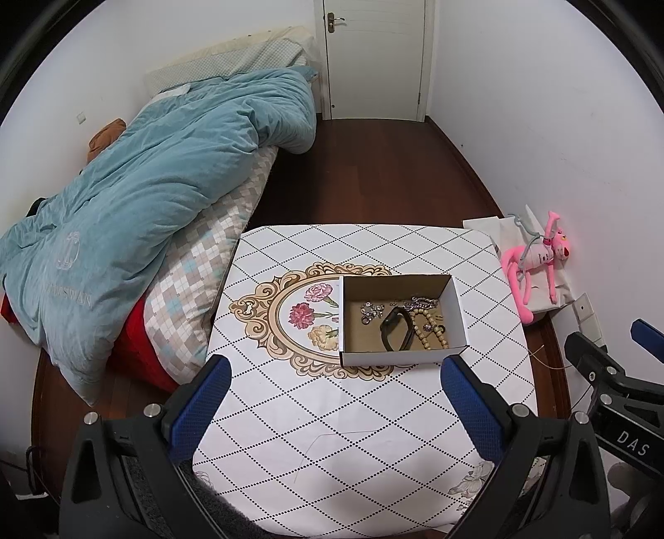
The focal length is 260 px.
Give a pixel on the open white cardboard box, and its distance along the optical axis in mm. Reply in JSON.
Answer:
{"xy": [401, 357], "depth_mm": 328}

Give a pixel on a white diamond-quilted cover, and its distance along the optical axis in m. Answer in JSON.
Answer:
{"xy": [353, 419], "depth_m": 0.324}

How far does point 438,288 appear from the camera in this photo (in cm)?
39.7

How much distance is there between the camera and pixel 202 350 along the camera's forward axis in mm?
411

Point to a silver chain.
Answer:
(423, 302)

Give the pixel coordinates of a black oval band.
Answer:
[396, 330]

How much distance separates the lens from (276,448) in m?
0.300

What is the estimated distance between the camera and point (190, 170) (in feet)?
1.434

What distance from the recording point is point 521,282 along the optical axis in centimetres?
72.3

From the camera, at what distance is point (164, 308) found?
0.391 m

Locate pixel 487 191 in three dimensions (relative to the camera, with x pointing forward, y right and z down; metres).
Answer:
(1.189, 0.868, -0.512)

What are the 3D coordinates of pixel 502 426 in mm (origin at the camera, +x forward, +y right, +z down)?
(58, 53, 46)

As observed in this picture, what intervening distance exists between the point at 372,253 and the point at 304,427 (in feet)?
1.095

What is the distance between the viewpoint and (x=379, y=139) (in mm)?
1690

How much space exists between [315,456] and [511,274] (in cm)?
80.0

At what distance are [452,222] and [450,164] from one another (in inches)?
24.86

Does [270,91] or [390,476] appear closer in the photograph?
[390,476]

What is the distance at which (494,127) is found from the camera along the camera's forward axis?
0.963 meters

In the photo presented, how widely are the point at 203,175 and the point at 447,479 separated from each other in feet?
2.324

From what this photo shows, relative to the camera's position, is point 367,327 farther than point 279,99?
No

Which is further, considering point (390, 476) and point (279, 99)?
point (279, 99)

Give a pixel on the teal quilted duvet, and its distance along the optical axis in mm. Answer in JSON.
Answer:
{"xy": [158, 174], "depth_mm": 395}
